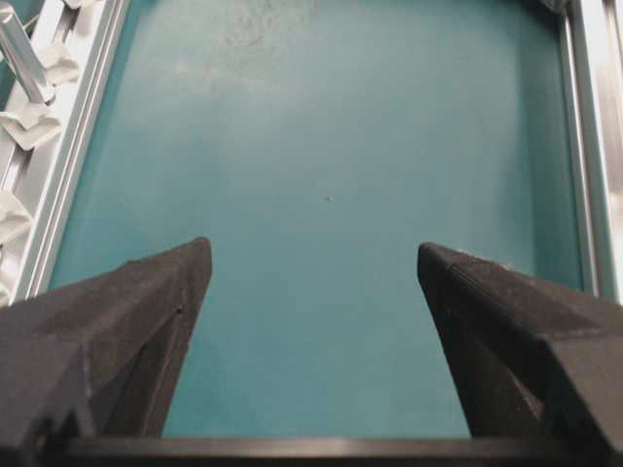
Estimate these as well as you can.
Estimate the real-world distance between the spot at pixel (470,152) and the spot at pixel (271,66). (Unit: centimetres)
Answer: 11.5
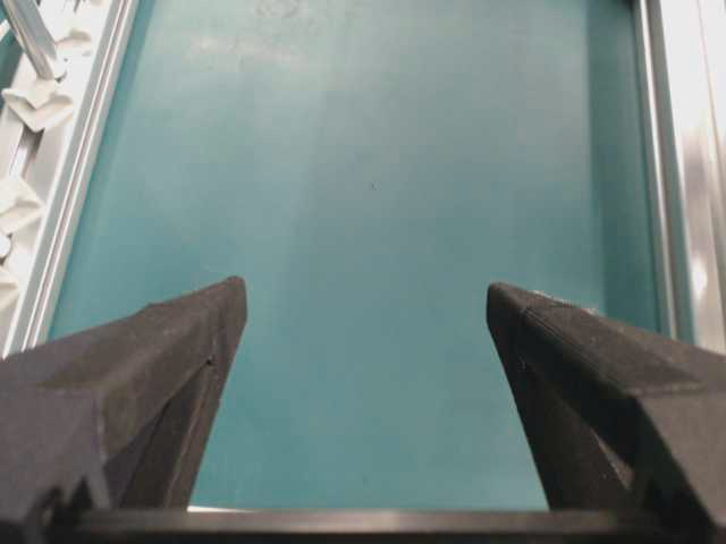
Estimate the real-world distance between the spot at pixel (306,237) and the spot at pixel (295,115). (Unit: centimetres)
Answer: 6.2
